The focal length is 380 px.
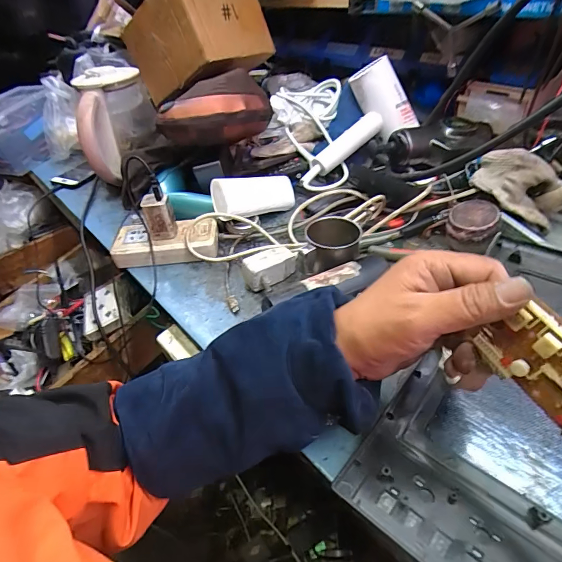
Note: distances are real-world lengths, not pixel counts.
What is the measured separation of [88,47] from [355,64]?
1.913 feet

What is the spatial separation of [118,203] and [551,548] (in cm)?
73.2

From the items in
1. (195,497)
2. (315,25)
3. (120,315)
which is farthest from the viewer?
(195,497)

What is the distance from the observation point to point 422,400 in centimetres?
34.7

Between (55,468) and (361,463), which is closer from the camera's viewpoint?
(55,468)

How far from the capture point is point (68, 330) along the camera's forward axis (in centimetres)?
63.8

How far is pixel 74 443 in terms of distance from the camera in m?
0.282

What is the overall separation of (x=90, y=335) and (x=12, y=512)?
1.306ft

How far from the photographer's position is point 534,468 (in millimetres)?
301

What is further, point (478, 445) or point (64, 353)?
point (64, 353)

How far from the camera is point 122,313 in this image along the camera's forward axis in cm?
58.9

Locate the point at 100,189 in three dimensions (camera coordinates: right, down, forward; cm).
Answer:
(-36.8, -18.6, 75.4)

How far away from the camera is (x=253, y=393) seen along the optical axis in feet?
0.943

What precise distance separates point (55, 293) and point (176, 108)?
413 millimetres

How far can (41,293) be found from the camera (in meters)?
0.707

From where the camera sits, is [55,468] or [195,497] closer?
[55,468]

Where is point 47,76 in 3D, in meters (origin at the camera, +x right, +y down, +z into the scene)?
(-0.532, -0.464, 0.834)

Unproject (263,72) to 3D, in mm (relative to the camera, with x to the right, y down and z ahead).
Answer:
(-48, -565, 1013)

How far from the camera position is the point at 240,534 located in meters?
0.975

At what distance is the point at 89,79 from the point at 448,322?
0.696 meters

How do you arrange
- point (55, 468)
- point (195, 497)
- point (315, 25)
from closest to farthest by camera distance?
point (55, 468) < point (315, 25) < point (195, 497)

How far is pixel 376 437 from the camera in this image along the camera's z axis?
328mm

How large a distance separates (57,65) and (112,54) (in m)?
0.206
